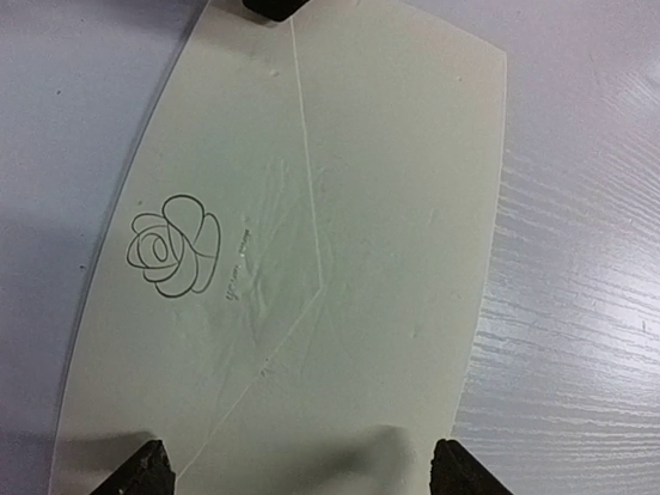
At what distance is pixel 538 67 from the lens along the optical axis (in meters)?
0.14

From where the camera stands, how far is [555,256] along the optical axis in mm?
128

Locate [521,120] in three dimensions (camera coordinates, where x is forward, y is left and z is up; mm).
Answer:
(133, -70, 46)

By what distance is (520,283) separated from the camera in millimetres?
123

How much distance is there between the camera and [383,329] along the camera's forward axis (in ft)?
0.36

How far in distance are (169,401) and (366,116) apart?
9.7cm

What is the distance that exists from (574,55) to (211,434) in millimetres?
204

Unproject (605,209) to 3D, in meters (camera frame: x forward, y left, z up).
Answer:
(0.139, -0.112, 0.016)

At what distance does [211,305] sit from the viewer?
10.0 centimetres

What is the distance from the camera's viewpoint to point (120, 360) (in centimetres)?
9.2

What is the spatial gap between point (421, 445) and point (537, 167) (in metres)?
0.10

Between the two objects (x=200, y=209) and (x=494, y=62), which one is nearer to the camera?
(x=200, y=209)

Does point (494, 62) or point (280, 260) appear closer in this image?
point (280, 260)

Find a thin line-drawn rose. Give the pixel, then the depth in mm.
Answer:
(177, 248), 99 mm

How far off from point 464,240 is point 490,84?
61 millimetres

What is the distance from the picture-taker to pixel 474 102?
12.8 centimetres

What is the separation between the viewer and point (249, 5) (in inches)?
4.37
